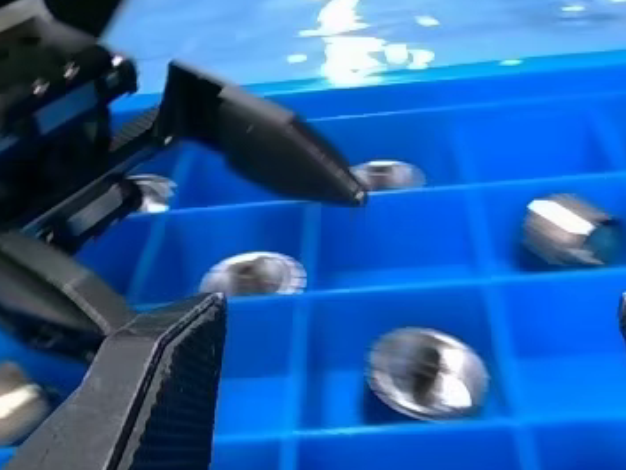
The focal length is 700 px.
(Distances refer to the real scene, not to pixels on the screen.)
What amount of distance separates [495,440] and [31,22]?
0.528 feet

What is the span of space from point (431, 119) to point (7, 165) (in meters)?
0.16

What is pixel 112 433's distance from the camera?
0.07 m

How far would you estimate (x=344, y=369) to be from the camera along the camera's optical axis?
209 mm

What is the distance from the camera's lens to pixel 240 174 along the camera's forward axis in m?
0.21

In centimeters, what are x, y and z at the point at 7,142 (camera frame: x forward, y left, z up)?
(17.3, 7.5, 2.2)

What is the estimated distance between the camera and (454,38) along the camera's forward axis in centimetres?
44.8

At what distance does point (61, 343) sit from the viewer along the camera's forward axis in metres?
0.15

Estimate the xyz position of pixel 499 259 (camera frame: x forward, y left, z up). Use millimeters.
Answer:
(234, -63, -9)

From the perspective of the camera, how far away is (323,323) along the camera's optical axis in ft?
0.67

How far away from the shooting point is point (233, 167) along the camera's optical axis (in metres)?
0.21

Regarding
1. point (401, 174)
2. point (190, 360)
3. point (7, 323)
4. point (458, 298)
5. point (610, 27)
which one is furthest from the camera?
point (610, 27)

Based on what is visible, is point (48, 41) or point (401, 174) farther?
point (401, 174)

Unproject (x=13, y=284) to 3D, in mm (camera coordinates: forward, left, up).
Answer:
(154, 65, -11)

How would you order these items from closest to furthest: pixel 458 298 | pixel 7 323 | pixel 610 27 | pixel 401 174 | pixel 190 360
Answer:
1. pixel 190 360
2. pixel 7 323
3. pixel 458 298
4. pixel 401 174
5. pixel 610 27

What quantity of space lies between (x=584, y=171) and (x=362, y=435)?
0.16 m

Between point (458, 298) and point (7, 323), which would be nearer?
point (7, 323)

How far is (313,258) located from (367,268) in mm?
28

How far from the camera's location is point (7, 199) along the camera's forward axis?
182mm

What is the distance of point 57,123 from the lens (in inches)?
7.13

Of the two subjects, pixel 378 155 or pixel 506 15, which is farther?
pixel 506 15

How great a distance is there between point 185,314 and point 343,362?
4.96 inches

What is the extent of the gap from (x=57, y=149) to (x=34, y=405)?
72mm
